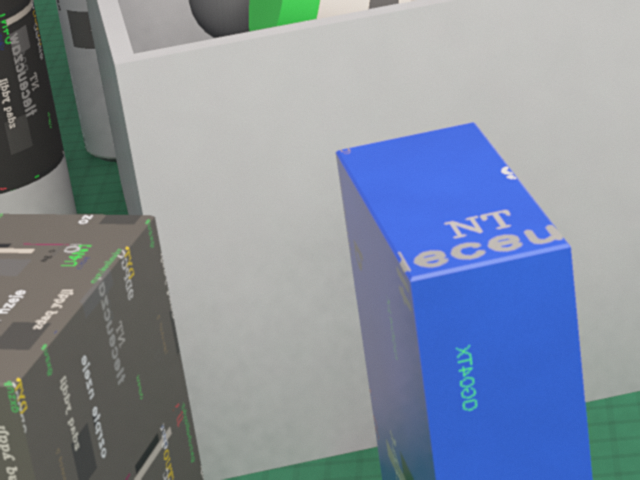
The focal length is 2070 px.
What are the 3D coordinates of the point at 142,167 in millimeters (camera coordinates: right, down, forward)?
(-62, -25, 724)

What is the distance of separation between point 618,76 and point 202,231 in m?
0.159

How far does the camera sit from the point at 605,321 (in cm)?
78.3

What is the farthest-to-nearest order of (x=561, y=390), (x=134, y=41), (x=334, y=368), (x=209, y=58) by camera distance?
(x=134, y=41) → (x=334, y=368) → (x=209, y=58) → (x=561, y=390)

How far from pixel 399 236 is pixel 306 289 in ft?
0.682

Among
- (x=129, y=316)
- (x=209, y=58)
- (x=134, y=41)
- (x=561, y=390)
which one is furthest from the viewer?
(x=134, y=41)

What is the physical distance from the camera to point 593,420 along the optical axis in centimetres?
78.3

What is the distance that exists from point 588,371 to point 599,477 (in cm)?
5.6

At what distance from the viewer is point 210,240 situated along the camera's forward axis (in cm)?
74.0

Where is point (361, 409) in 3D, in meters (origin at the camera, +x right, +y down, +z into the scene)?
(0.016, 0.064, 0.779)

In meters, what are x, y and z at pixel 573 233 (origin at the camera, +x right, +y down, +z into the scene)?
(0.094, -0.002, 0.765)

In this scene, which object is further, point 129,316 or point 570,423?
point 129,316

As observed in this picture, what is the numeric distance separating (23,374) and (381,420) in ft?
0.456

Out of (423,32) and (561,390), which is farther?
(423,32)

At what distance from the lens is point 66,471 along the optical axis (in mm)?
555

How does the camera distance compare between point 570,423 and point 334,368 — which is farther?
point 334,368

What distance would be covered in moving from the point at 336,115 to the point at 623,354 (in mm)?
153

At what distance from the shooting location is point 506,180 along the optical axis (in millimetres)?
572

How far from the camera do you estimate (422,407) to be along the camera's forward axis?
549 millimetres

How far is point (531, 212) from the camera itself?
55.2cm

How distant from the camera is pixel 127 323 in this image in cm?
59.1

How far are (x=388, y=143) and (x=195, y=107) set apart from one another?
0.130 m

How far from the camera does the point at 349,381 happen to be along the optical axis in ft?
2.538
